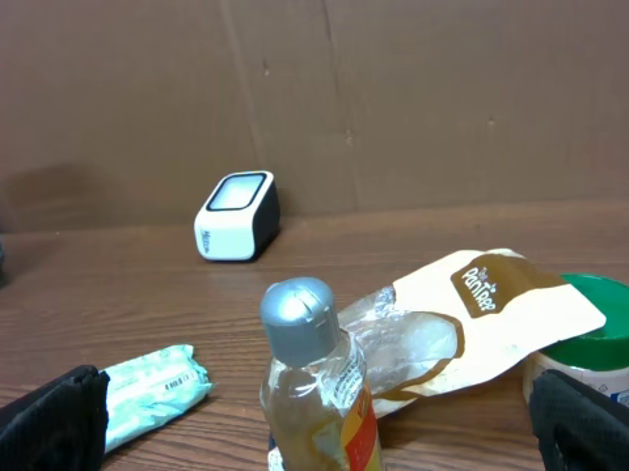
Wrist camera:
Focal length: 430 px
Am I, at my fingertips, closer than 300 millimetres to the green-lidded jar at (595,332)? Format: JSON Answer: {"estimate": true}
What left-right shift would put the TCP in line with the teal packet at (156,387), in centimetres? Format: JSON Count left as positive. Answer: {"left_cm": 14.1}
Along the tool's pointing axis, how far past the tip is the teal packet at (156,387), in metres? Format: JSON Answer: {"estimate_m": 0.187}
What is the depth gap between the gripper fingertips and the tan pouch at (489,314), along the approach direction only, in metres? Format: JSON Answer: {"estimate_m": 0.158}
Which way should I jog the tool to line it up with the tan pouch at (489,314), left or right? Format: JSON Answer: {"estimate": "right"}
